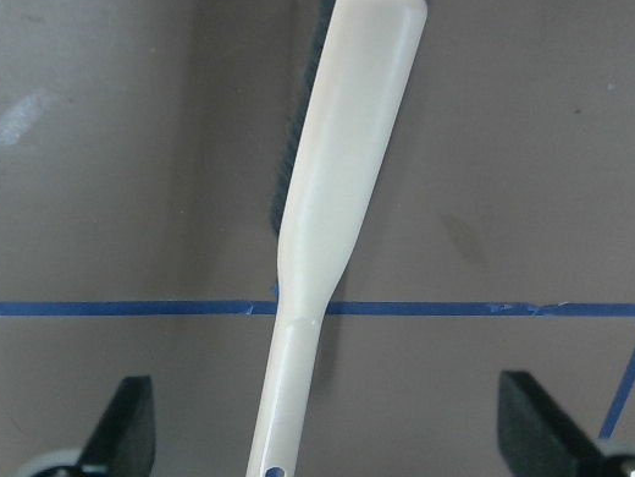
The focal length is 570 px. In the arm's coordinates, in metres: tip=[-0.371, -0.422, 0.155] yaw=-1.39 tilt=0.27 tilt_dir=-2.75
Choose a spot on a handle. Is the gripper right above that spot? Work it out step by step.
Handle: pixel (294, 336)
Where the gripper would land: (291, 220)
Error right in the image ≈ 0.001 m
Error up in the image ≈ -0.062 m
Image right, in the arm's axes = (cos(yaw), sin(yaw)) = (cos(-1.39), sin(-1.39)) = (0.180, -0.984)
Image up, in the arm's axes = (-sin(yaw), cos(yaw)) = (0.984, 0.180)
Move = error right × image right + error up × image up = 0.001 × (0.180, -0.984) + (-0.062) × (0.984, 0.180) = (-0.061, -0.012) m
Goal = tip + move = (-0.371, -0.422) + (-0.061, -0.012) = (-0.432, -0.434) m
Distance to move = √((-0.061)² + (-0.012)²) = 0.062 m
Lined up (within 0.02 m)? 0.062 ≥ 0.02, so no
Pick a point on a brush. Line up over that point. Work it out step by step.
Brush: pixel (379, 15)
Where the gripper would land: (291, 220)
Error right in the image ≈ 0.036 m
Error up in the image ≈ 0.092 m
Image right, in the arm's axes = (cos(yaw), sin(yaw)) = (cos(-1.39), sin(-1.39)) = (0.180, -0.984)
Image up, in the arm's axes = (-sin(yaw), cos(yaw)) = (0.984, 0.180)
Move = error right × image right + error up × image up = 0.036 × (0.180, -0.984) + 0.092 × (0.984, 0.180) = (0.097, -0.019) m
Goal = tip + move = (-0.371, -0.422) + (0.097, -0.019) = (-0.274, -0.441) m
Distance to move = √(0.097² + (-0.019)²) = 0.099 m
Lined up before moving (within 0.02 m)? 0.099 ≥ 0.02, so no
